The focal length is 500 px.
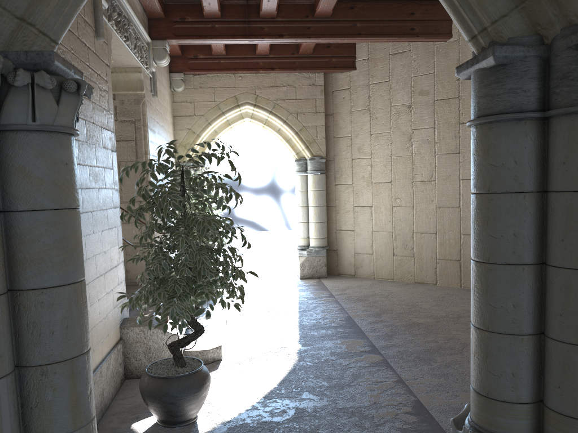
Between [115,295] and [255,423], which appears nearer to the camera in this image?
[255,423]

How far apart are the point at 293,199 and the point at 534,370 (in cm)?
755

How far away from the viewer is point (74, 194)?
156 cm

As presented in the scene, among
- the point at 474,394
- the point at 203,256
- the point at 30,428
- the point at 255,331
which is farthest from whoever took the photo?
the point at 255,331

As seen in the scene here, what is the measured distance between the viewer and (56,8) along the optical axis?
146cm

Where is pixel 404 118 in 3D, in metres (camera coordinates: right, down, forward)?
(1.53, -1.60, 6.58)

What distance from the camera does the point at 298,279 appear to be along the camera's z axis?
24.0 feet

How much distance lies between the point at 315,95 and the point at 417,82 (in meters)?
1.43

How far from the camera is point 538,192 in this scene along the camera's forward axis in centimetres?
158

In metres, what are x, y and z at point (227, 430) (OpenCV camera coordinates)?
(-0.34, 1.06, 2.78)

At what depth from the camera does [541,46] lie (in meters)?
1.53

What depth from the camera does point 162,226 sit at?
9.36ft

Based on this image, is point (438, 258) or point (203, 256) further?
point (438, 258)

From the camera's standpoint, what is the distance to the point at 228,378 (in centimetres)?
354

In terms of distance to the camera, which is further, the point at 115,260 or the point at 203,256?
the point at 115,260

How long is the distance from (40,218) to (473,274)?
4.62ft

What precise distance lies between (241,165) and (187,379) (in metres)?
6.51

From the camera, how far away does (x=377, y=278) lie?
7.08 m

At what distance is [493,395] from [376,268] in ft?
17.8

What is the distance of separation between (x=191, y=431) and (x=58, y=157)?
1845 mm

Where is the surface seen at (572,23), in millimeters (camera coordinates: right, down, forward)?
(830, -633, 1465)

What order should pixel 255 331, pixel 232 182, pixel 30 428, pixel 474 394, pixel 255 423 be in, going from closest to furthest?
pixel 30 428, pixel 474 394, pixel 255 423, pixel 255 331, pixel 232 182

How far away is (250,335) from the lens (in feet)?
15.0
